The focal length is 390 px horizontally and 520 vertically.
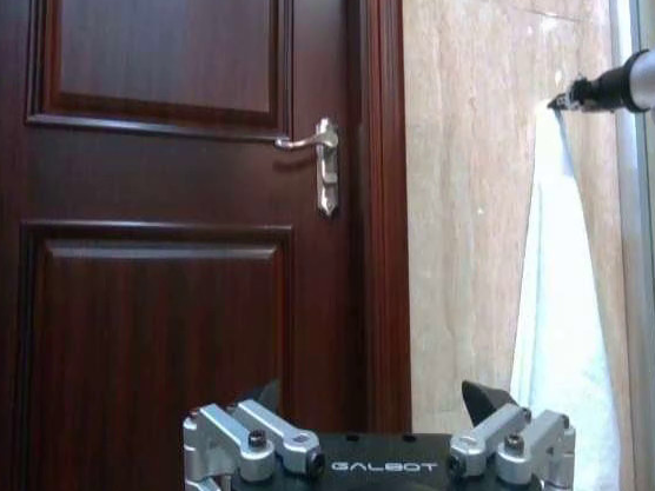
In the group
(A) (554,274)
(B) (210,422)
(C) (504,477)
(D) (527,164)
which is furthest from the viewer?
(D) (527,164)

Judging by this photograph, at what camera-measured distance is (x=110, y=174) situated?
678mm

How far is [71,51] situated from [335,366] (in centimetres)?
62.0

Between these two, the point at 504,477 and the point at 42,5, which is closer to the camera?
the point at 504,477

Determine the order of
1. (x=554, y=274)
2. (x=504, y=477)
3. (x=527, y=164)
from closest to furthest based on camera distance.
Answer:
(x=504, y=477), (x=554, y=274), (x=527, y=164)

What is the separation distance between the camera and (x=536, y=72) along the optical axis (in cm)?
75.3

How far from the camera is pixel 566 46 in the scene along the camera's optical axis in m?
0.774

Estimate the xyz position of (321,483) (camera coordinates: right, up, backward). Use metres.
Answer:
(-0.002, -0.057, -0.119)

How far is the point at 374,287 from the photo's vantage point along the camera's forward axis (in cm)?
63.7

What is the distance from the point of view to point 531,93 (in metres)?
0.746

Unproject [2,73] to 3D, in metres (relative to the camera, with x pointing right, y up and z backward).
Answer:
(-0.525, 0.208, -0.662)

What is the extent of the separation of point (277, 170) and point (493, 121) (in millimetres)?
423

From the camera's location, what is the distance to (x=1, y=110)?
2.152 feet

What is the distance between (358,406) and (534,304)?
1.195 ft

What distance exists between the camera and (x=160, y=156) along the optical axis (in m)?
0.696

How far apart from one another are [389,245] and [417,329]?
0.122 meters

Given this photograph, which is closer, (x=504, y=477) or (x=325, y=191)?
(x=504, y=477)

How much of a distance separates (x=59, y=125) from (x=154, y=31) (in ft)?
0.662

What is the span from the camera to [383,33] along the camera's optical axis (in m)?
0.678

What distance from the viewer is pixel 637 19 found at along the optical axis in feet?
2.525

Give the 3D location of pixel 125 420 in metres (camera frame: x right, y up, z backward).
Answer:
(-0.335, -0.220, -0.648)

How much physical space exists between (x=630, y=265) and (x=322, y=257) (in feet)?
2.100

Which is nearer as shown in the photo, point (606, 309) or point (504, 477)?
point (504, 477)
